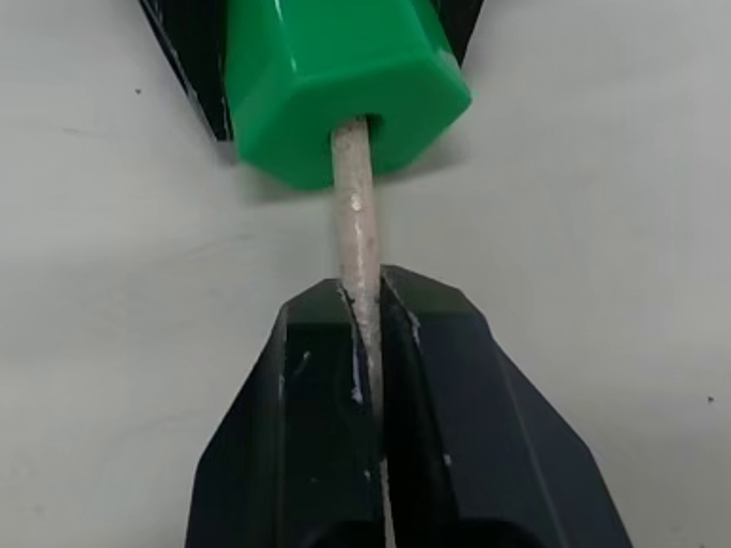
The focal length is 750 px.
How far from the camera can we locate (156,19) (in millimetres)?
97

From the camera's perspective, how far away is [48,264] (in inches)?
4.06

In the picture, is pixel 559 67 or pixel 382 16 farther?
pixel 559 67

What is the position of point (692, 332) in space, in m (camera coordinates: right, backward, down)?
(0.046, -0.109, 0.008)

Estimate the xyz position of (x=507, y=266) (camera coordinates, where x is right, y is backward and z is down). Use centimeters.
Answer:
(2.0, -11.0, -0.1)

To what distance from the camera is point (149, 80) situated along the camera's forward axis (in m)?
0.12

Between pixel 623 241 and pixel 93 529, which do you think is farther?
pixel 623 241

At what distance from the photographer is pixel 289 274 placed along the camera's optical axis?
0.11 meters

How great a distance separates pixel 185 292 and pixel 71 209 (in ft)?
0.07

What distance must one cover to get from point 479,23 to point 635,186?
36 mm

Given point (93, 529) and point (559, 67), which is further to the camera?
point (559, 67)

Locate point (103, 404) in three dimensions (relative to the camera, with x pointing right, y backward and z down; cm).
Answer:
(-3.5, -9.7, 1.7)

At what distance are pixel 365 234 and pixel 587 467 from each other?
4.4cm

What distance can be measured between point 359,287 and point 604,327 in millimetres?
35

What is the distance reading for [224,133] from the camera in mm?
106

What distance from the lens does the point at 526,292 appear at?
0.356ft

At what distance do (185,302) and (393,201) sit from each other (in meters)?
0.03

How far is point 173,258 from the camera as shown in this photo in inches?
4.14

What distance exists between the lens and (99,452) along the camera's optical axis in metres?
0.10

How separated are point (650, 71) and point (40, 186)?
99 millimetres

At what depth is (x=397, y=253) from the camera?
10.9 cm
